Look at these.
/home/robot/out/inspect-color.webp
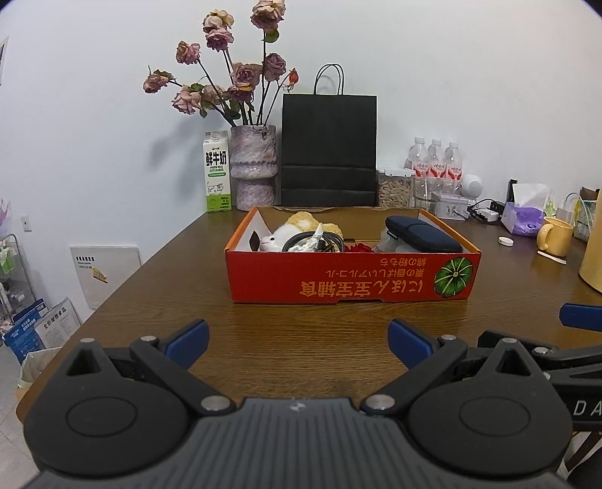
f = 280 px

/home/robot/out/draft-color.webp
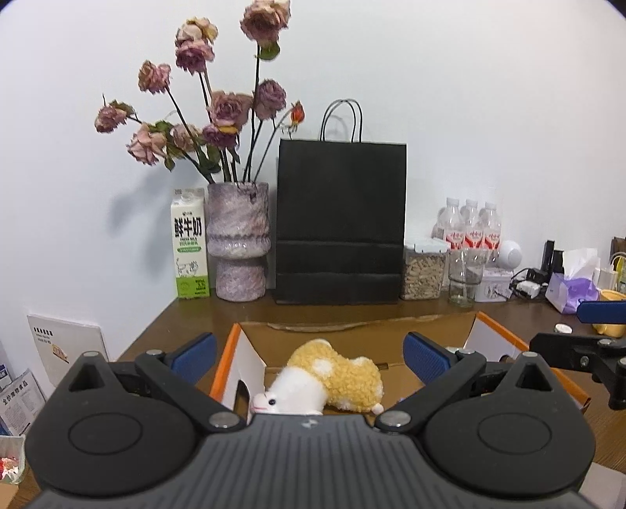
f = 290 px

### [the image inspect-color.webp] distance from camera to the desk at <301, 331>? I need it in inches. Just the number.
11.7

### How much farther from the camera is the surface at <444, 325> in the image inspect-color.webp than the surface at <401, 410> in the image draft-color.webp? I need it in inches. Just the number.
9.1

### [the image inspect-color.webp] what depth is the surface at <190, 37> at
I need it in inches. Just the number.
26.4

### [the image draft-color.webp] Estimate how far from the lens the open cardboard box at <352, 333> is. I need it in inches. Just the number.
13.8

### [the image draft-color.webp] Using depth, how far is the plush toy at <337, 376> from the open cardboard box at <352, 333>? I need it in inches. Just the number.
3.5

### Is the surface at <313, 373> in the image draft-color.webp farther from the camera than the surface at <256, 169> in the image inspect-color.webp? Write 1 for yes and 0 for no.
0

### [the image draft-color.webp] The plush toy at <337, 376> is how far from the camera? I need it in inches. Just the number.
10.5

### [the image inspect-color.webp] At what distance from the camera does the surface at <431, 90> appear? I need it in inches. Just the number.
27.9

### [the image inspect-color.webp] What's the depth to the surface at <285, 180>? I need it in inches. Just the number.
29.1

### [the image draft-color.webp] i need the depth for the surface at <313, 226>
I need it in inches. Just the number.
22.0

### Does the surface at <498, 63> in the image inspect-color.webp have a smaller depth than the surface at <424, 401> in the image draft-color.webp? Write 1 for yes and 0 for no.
0

